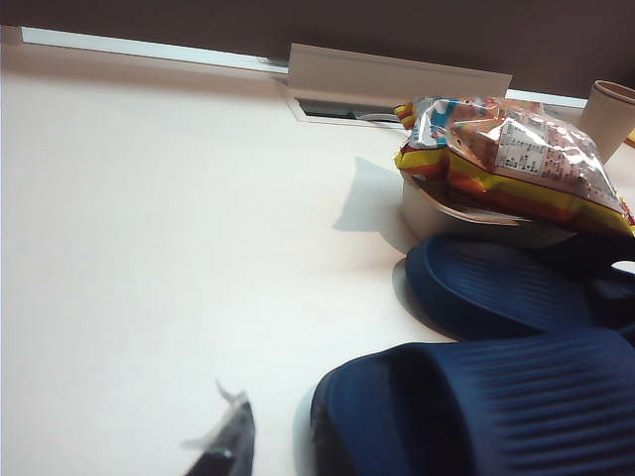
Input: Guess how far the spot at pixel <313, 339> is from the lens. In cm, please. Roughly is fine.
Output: ~27 centimeters
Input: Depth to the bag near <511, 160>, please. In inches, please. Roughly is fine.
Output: ~13 inches
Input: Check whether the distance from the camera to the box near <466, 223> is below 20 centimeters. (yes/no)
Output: no
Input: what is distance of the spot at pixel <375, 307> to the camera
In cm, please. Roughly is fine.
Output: ~30 centimeters
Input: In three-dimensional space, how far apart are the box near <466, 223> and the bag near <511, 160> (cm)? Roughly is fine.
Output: ~5 centimeters
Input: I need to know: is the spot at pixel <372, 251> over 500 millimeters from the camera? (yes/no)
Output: no
